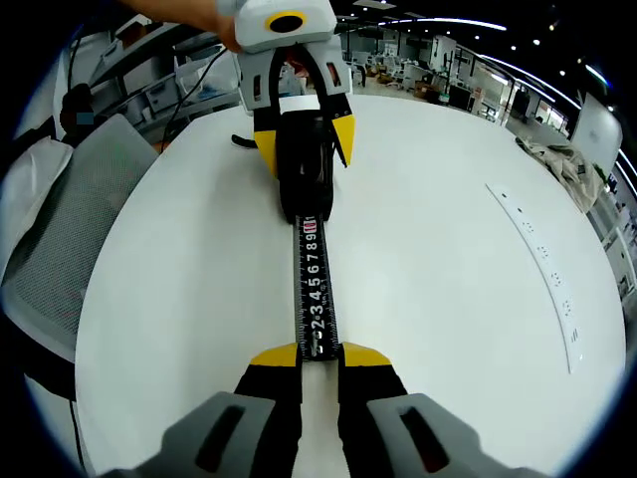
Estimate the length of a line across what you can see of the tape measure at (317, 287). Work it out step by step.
Actual size: about 2.3 cm
Opposite edges: (296, 289), (331, 287)
Size in pixels = sqrt((331 - 296)^2 + (289 - 287)^2) = 35 px
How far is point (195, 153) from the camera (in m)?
0.29
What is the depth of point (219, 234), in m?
0.18
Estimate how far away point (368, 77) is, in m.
3.98
